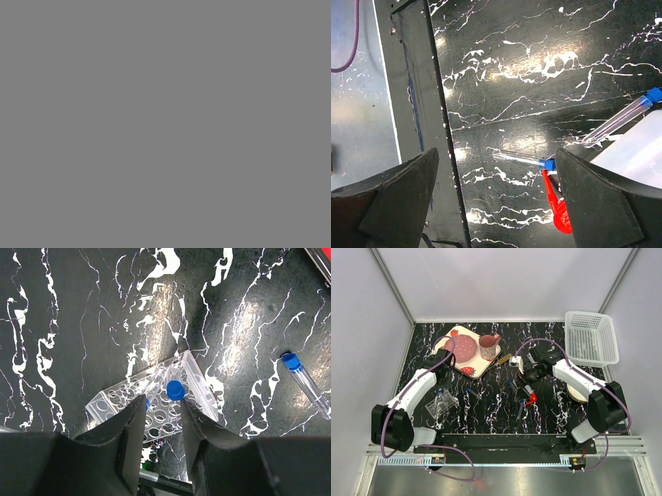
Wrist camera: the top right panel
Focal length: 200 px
Is the gripper more to the left than the translucent squeeze bottle @ (636, 150) is? True or false?
True.
how far ahead along the gripper direction is the translucent squeeze bottle @ (636, 150)
12 mm.
